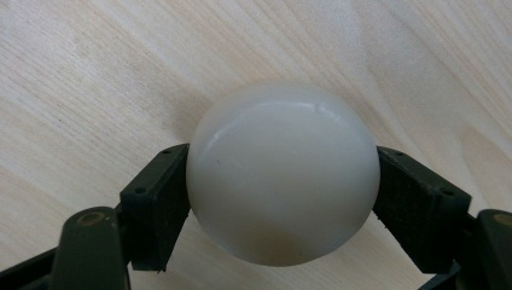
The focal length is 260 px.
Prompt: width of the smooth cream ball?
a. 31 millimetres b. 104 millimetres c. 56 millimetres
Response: c

